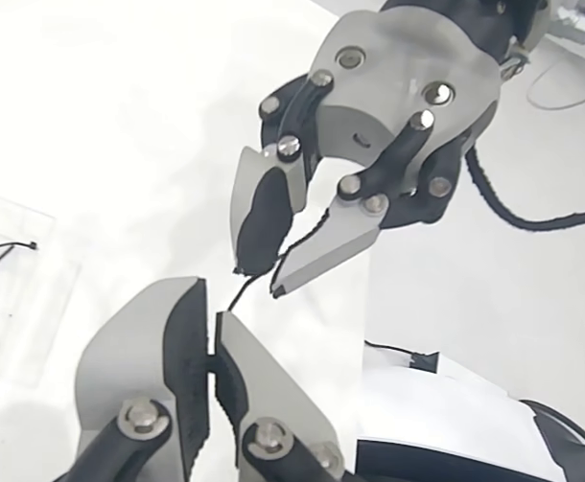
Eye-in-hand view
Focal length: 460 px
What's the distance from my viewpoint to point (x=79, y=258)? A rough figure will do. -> 30 cm
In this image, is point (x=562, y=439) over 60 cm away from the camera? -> Yes
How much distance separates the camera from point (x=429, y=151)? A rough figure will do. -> 18 cm
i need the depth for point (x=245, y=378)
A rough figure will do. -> 10 cm
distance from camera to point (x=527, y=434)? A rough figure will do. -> 85 cm
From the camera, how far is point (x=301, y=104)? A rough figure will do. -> 19 cm
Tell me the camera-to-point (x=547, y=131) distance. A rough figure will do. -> 226 cm
